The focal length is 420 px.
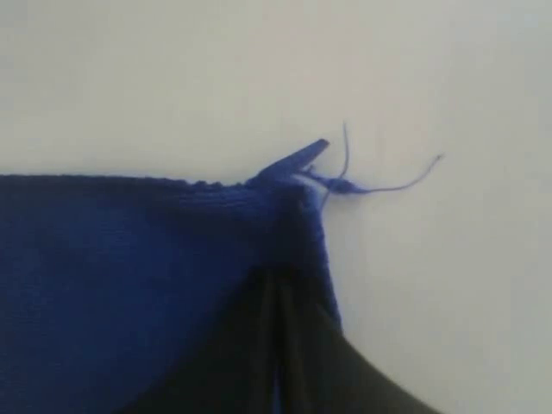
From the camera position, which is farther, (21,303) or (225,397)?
(21,303)

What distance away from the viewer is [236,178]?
0.122m

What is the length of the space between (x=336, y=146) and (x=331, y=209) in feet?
0.059

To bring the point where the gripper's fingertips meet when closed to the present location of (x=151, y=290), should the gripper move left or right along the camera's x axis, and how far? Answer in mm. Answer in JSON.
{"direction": "left", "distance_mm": 34}

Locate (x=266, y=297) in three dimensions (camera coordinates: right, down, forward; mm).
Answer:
(-2, 24, 97)

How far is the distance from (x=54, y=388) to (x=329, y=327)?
0.084m

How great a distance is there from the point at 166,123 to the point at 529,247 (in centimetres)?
10.9

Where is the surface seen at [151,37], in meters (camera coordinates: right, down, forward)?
(-0.036, -0.044, 0.123)

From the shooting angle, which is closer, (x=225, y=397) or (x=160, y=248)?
(x=225, y=397)

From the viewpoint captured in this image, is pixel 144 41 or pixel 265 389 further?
pixel 144 41

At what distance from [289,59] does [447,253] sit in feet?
0.233

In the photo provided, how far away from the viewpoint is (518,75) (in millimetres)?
121

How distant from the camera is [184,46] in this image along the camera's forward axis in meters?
0.123

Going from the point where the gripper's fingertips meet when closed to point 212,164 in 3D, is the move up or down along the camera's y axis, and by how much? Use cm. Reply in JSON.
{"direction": "up", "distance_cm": 3.9}

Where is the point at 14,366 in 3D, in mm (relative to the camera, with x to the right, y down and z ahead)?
(-73, 49, 119)

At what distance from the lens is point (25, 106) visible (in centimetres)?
12.4

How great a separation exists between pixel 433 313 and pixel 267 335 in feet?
0.196

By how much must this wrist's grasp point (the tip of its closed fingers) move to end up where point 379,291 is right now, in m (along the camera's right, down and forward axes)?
(0.030, -0.003, 0.001)

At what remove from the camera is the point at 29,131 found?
0.124m

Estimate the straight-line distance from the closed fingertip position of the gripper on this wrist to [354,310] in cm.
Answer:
2.4

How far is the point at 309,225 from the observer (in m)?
0.118

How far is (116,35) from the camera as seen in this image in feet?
0.406

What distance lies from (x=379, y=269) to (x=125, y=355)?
2.97 inches

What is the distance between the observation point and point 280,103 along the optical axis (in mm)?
122

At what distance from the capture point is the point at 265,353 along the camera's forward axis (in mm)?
77
